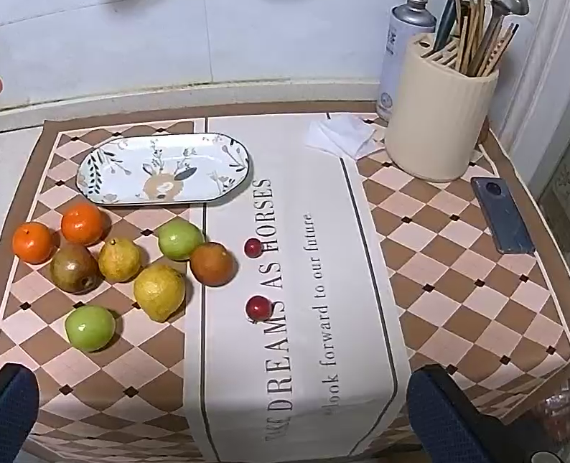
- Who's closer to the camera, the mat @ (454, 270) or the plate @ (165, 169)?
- The mat
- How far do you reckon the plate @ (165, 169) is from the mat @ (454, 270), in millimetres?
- 478 millimetres
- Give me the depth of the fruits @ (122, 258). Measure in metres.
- 0.544 metres
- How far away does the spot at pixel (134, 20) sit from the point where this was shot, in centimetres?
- 67.6 centimetres
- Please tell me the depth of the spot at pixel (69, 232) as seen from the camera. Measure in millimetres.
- 579 millimetres
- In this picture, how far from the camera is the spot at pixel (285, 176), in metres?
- 0.711 metres
